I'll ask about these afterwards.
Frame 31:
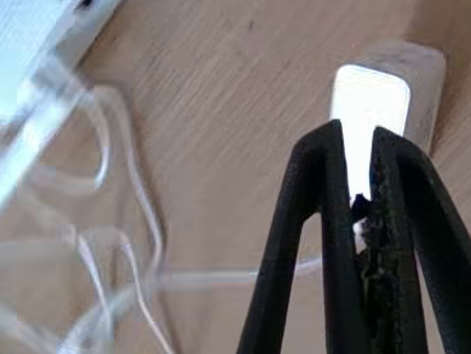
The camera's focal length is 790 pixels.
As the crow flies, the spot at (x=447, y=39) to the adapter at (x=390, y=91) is 6.3 cm.
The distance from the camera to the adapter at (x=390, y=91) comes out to 26.7 cm.
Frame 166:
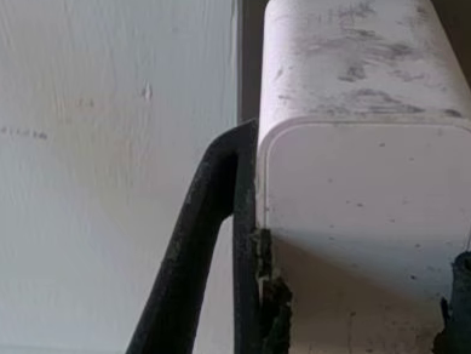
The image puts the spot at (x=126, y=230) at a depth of 19.8 cm.
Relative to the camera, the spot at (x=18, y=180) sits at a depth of 18.9 cm.
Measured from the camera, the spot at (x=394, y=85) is 10.4 cm away.
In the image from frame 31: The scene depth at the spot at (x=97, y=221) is 40.7 cm.
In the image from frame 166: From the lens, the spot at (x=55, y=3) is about 16.0 cm away.
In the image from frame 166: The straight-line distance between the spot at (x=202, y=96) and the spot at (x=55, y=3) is 3.6 cm.
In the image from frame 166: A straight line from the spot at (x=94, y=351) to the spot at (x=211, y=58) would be 10.5 cm long.
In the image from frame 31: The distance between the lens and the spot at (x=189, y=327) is 38.3 cm.
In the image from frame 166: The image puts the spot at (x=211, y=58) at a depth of 16.6 cm.
